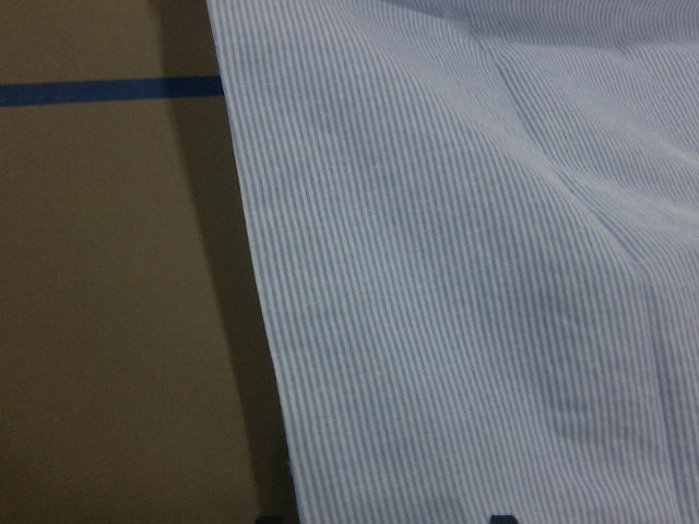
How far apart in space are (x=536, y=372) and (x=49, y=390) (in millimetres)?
162

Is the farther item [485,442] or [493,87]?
[493,87]

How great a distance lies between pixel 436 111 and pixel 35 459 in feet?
0.59

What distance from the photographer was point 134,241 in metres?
0.18

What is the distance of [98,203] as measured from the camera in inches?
7.10

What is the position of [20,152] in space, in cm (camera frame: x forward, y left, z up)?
(18.0, 11.8, 4.0)

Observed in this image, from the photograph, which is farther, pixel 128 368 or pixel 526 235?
pixel 526 235

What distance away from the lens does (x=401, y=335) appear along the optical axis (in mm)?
175

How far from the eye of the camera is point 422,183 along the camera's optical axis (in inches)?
7.48

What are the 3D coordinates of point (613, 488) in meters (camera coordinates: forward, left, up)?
(0.178, -0.092, -0.079)

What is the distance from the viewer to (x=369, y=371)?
16.8cm

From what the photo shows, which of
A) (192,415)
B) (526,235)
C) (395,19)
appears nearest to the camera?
(192,415)

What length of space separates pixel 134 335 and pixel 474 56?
0.19 m

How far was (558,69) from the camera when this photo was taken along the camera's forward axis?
245 millimetres

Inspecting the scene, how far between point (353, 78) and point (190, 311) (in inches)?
4.18

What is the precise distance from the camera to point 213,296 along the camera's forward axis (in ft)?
0.58

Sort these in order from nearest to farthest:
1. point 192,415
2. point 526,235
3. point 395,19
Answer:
point 192,415 < point 526,235 < point 395,19

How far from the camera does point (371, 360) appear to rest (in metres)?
0.17

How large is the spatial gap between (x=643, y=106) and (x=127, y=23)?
0.797 ft

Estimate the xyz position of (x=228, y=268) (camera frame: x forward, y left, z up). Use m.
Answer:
(0.182, 0.043, -0.001)

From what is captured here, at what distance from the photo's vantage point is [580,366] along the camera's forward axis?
182 millimetres

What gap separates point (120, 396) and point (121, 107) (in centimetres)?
10.8

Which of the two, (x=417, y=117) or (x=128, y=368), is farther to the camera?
(x=417, y=117)
